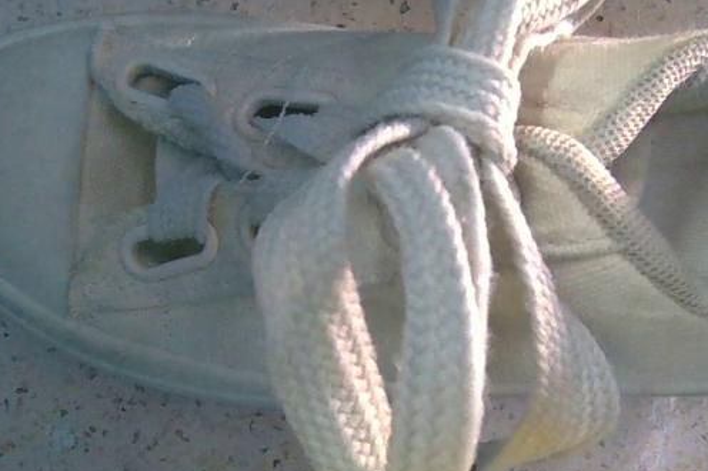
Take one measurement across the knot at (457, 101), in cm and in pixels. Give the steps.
True span ≈ 1.8 cm
Endpoints: (394, 79), (514, 122)
Span in pixels = √((514 − 394)² + (122 − 79)²) = 127 px
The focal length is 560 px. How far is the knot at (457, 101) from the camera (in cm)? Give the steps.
Depth = focal length × true span ÷ span in pixels = 560 × 1.8 ÷ 127 = 7.9 cm
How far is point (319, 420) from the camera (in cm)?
7.0
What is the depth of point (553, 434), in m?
0.080
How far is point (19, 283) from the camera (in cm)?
12.5
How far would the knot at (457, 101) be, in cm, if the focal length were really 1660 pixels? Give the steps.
Depth = focal length × true span ÷ span in pixels = 1660 × 1.8 ÷ 127 = 23.5 cm
